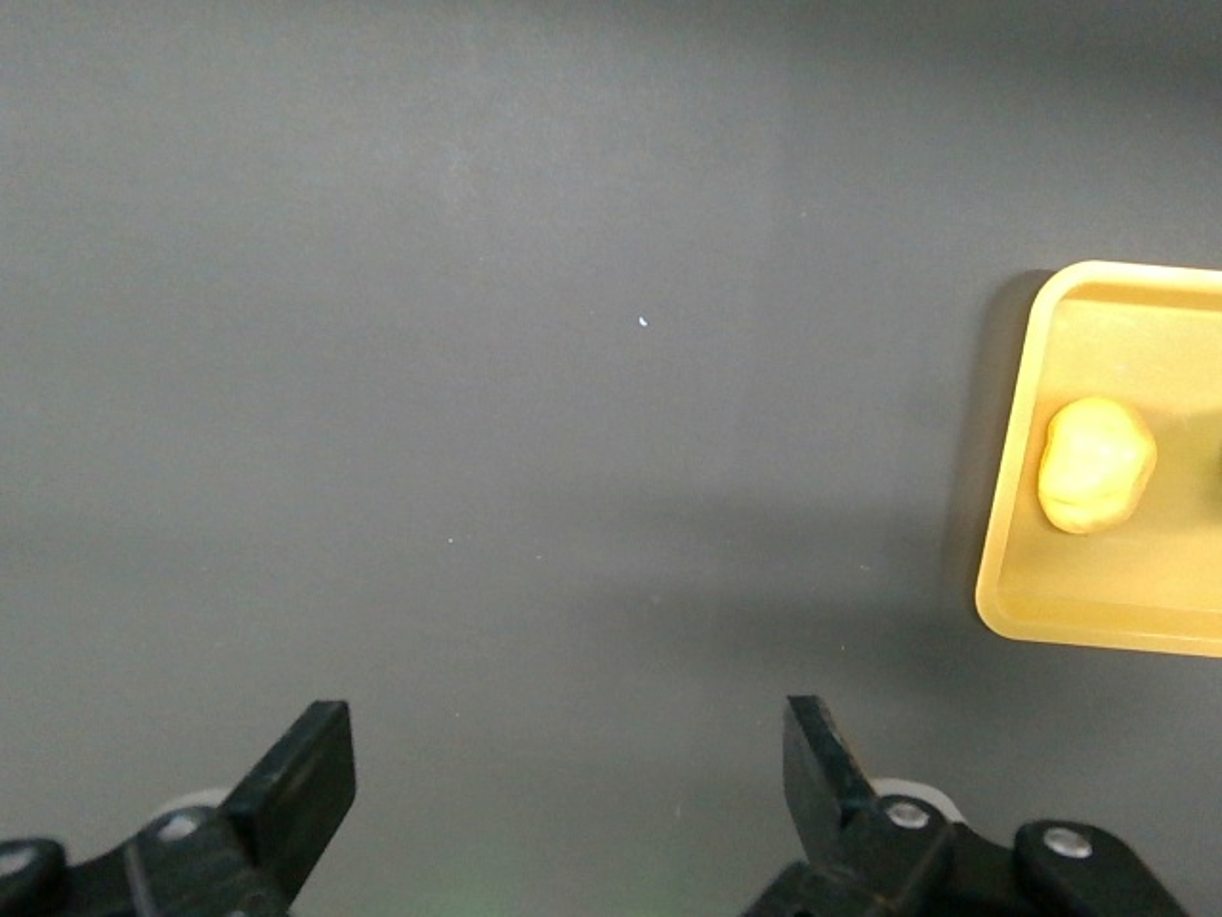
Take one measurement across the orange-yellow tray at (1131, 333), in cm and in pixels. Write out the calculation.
Real size: about 26.5 cm
Edge pixels: (1097, 644), (1127, 265)
Size in pixels = sqrt((1127 - 1097)^2 + (644 - 265)^2) = 380 px
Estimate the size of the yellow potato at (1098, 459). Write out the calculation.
Real size: about 8.8 cm
Edge pixels: (1083, 531), (1111, 400)
Size in pixels = sqrt((1111 - 1083)^2 + (531 - 400)^2) = 134 px
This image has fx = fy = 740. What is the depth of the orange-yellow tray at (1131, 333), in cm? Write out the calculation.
Distance from the camera = focal length * real size / size in pixels = 740 * 26.5 / 380 = 51.6 cm
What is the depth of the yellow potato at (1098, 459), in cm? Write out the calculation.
Distance from the camera = focal length * real size / size in pixels = 740 * 8.8 / 134 = 48.6 cm
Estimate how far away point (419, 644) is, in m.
0.58
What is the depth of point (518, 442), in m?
0.54
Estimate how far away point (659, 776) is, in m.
0.59
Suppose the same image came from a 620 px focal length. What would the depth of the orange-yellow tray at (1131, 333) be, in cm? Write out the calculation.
Distance from the camera = focal length * real size / size in pixels = 620 * 26.5 / 380 = 43.2 cm
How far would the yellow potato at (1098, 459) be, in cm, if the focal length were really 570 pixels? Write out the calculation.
Distance from the camera = focal length * real size / size in pixels = 570 * 8.8 / 134 = 37.4 cm
